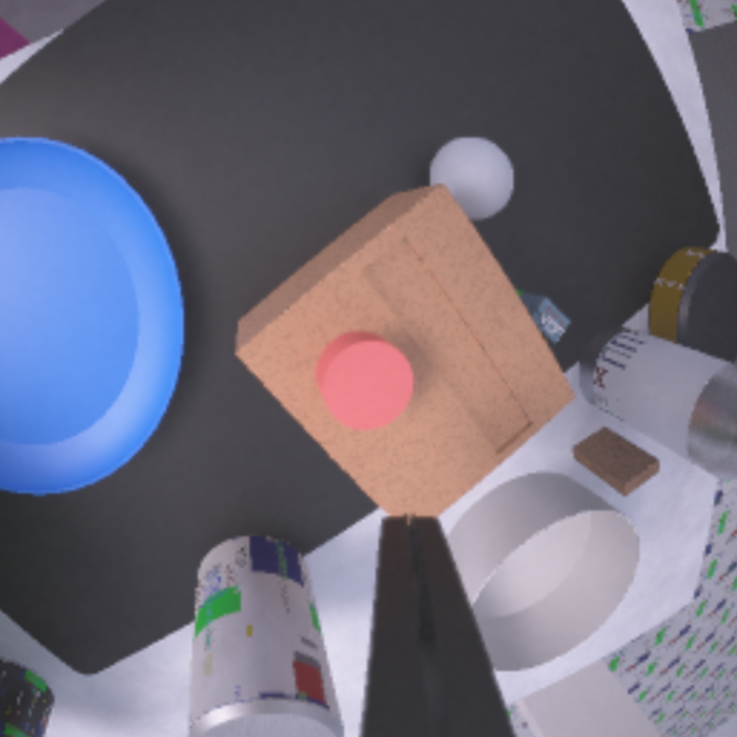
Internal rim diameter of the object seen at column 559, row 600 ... 12.7 cm
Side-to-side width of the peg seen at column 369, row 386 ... 3.1 cm
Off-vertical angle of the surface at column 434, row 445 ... 90 degrees
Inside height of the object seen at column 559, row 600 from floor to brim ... 5.3 cm
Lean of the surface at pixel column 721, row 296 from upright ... 90 degrees
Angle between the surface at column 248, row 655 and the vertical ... 0 degrees
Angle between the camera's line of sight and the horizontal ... 69 degrees
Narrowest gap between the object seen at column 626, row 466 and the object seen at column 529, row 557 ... 1.0 cm
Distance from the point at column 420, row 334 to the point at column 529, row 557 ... 21.8 cm
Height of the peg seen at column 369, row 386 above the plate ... 1.7 cm
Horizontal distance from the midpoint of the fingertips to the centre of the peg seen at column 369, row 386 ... 2.0 cm
